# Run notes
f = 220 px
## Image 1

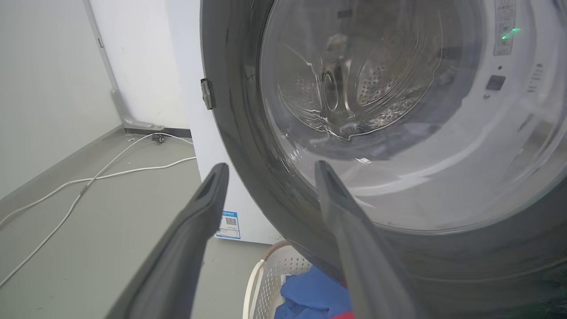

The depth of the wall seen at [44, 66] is 70.9 centimeters.
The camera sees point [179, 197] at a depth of 77.8 centimeters.
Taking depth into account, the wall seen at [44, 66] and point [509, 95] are 126.2 centimeters apart.
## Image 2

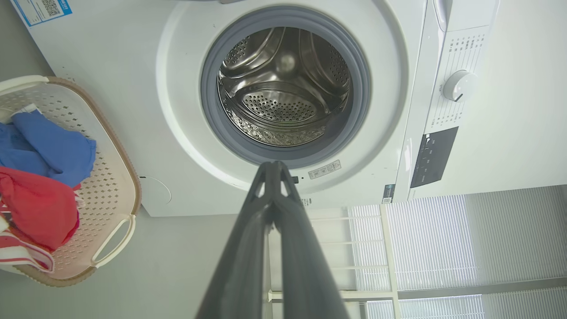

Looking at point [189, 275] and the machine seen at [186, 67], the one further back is point [189, 275].
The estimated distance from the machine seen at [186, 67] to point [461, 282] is 242.7 centimeters.
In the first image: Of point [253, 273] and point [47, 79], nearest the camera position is point [253, 273].
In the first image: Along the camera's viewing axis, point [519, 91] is 31.1 centimeters out.
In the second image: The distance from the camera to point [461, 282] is 169.3 centimeters.
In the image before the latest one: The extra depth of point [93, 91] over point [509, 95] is 59.6 centimeters.
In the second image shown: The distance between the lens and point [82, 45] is 38.6 centimeters.
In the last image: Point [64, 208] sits 33.5 centimeters from the camera.
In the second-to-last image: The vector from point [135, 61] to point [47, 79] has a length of 31.7 centimeters.
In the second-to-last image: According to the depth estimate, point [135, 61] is 94.3 centimeters from the camera.
